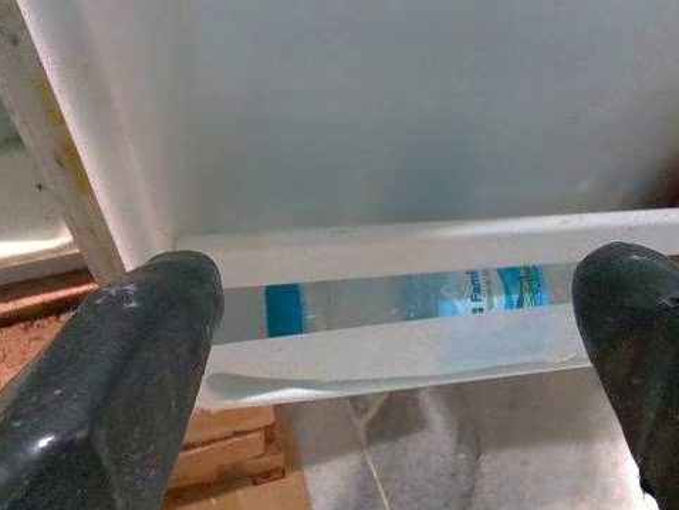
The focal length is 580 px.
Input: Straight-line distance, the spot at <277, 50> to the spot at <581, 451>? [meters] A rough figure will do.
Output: I get 0.58 meters.
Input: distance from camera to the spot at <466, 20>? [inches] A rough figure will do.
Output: It's roughly 9 inches from the lens.
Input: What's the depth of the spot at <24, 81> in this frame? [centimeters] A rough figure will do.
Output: Depth: 20 centimeters.
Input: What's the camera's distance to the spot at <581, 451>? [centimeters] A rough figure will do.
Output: Looks like 62 centimeters.
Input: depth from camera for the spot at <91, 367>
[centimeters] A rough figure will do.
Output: About 6 centimeters.
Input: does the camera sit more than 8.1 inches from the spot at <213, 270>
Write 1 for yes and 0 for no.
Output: 0
